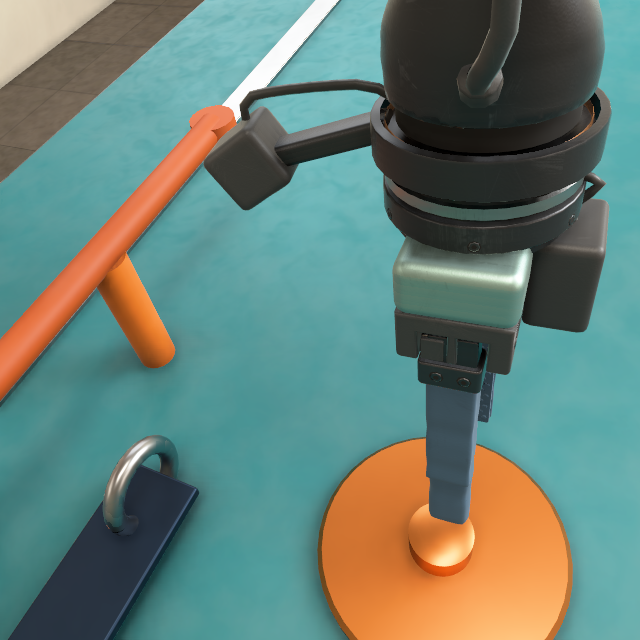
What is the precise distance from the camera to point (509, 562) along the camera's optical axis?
0.34 m

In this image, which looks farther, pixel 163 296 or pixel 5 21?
pixel 5 21

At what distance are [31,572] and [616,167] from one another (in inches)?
22.26

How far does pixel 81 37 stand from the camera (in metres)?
2.92

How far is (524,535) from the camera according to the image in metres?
0.35

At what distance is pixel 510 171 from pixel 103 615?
32.4 centimetres

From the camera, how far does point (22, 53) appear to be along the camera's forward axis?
2.74m

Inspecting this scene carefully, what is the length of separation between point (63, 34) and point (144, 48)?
0.49 meters

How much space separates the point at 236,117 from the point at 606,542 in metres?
0.55

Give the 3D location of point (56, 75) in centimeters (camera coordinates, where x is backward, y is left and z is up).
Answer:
(-268.8, 116.3, 108.0)

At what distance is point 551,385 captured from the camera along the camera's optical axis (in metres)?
0.42

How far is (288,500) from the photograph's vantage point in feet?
1.27

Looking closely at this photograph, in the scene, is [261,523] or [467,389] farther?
[261,523]

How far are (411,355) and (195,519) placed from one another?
0.24 m

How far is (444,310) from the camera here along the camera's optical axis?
189mm

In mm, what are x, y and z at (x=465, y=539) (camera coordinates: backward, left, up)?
(-331, -79, -120)

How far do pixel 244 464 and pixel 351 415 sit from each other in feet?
0.26

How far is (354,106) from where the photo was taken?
0.68 meters

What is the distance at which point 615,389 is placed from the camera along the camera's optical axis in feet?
1.34

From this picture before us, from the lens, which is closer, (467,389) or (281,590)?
(467,389)

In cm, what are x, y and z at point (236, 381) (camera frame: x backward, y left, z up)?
(-45.5, 6.2, -4.6)

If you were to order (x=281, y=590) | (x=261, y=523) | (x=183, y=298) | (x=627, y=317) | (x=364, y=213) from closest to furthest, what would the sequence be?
(x=281, y=590), (x=261, y=523), (x=627, y=317), (x=183, y=298), (x=364, y=213)

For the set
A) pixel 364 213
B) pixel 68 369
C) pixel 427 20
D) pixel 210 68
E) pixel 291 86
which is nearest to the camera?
pixel 427 20
